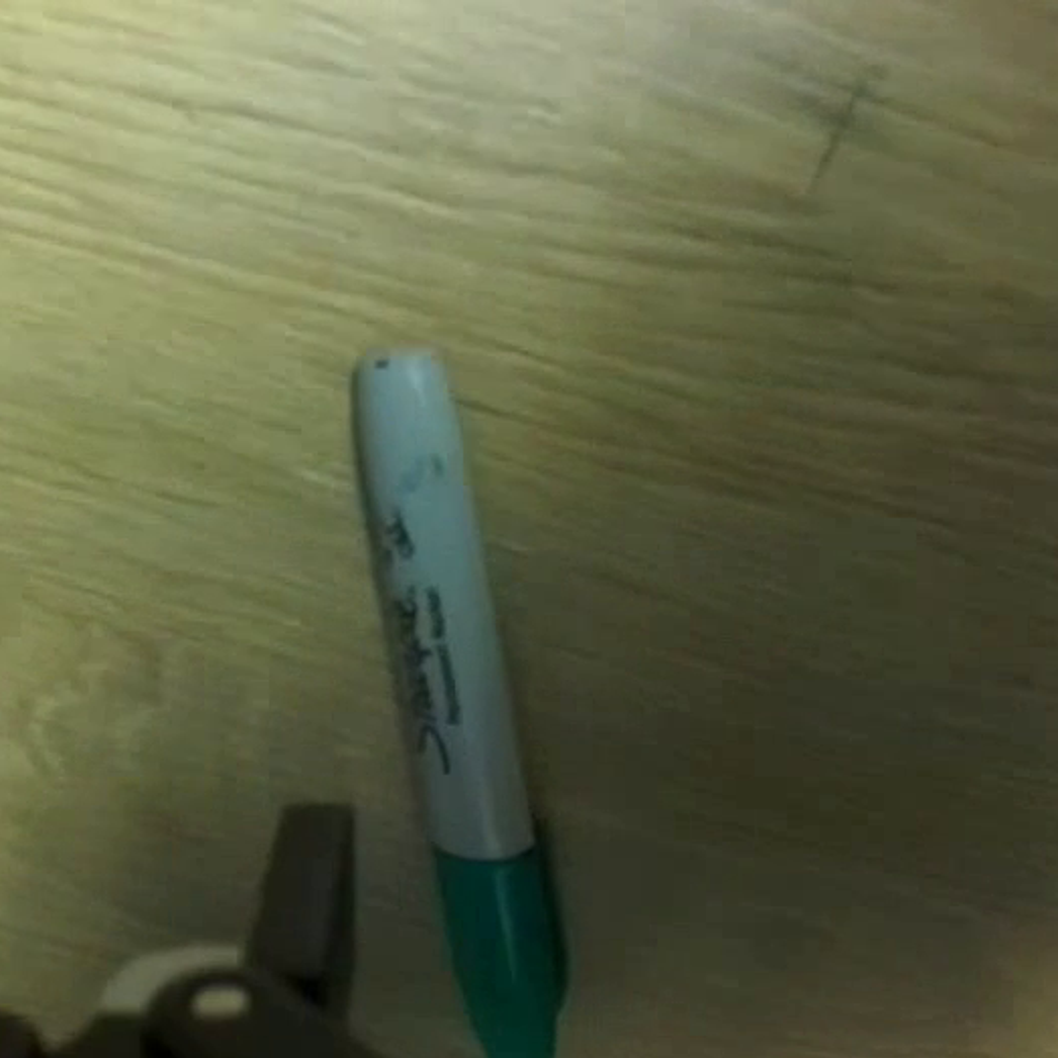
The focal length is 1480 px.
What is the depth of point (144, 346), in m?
0.239
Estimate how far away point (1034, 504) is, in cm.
25.0
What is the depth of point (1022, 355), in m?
0.239
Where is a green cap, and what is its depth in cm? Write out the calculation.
Location: (502, 961)
Endpoints: (454, 970), (560, 954)
Size in the image = √((560 - 454)² + (970 - 954)²) = 107 px
Real size ≈ 2.0 cm
Depth = focal length × real size / size in the image = 1480 × 2.0 / 107 = 27.7 cm
